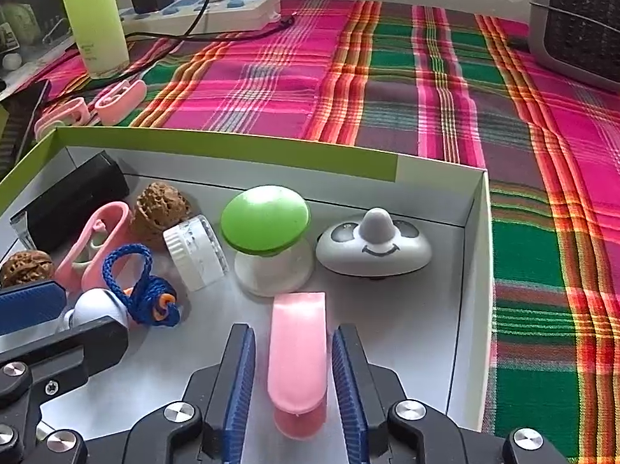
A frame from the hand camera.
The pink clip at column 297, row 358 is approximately 1.8 centimeters in width.
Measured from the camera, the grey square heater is 21.5 centimeters away.
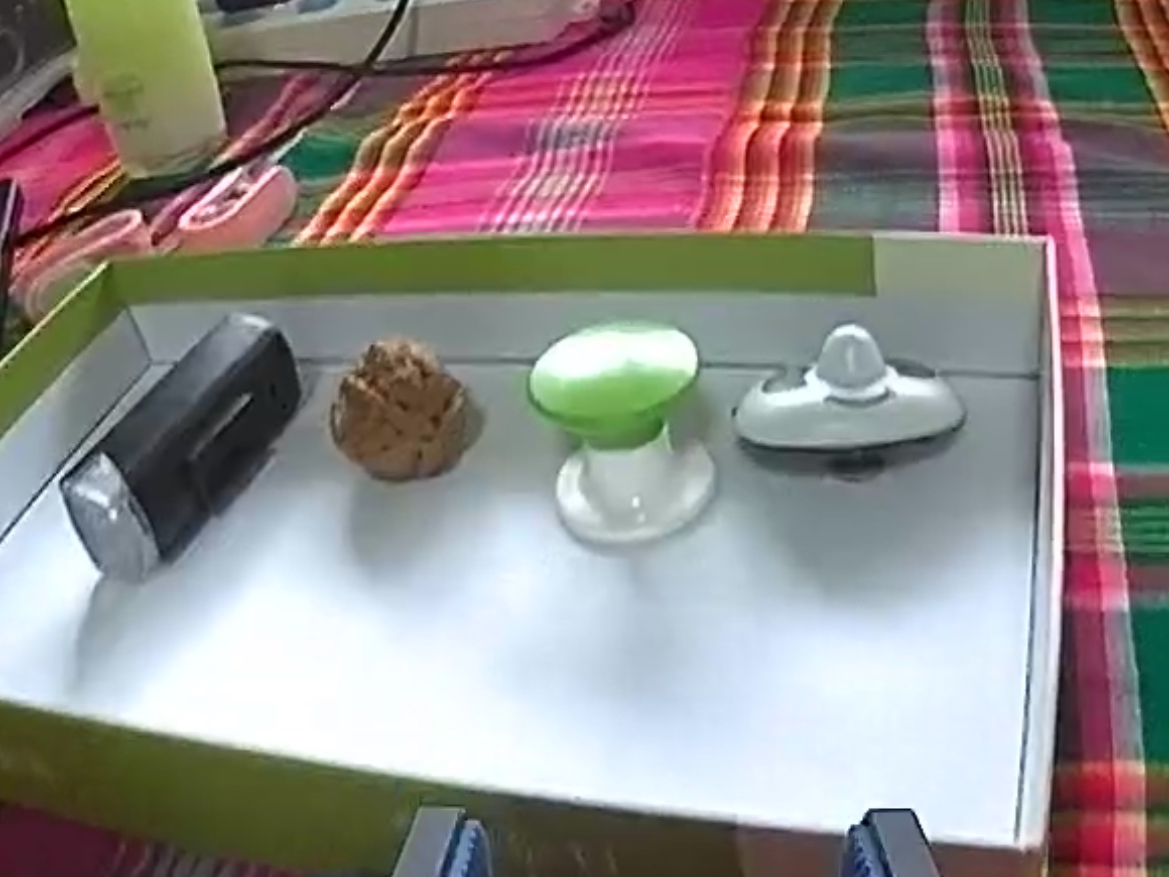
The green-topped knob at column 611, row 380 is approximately 3.1 centimeters in width.
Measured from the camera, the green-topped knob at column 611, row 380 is 23.2 centimeters away.
